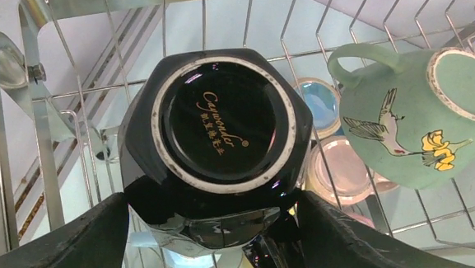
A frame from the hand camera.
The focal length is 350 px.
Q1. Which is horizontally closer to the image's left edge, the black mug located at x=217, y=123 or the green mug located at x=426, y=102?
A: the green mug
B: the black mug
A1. B

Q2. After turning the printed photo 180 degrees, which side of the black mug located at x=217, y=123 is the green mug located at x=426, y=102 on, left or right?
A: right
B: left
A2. B

